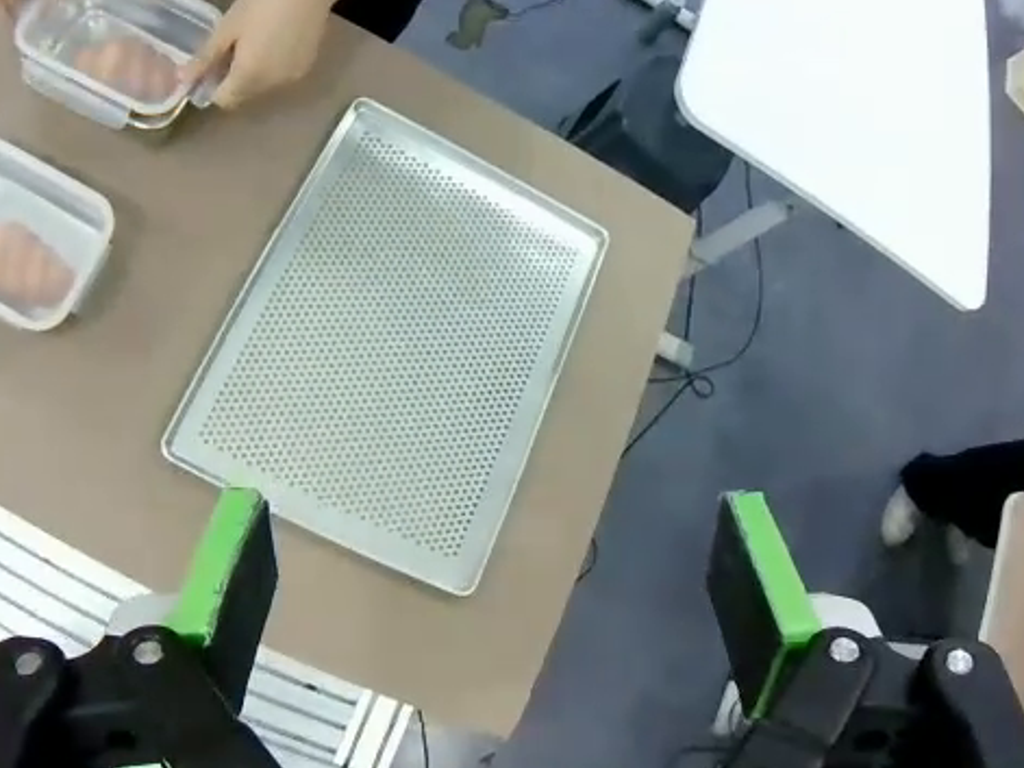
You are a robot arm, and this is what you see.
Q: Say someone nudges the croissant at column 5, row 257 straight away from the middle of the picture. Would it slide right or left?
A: Left
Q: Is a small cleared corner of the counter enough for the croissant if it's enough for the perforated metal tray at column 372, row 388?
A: Yes
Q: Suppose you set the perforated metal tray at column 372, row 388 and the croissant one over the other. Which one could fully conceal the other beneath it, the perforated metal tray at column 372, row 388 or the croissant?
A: The perforated metal tray
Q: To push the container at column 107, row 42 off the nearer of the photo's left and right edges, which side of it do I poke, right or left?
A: Right
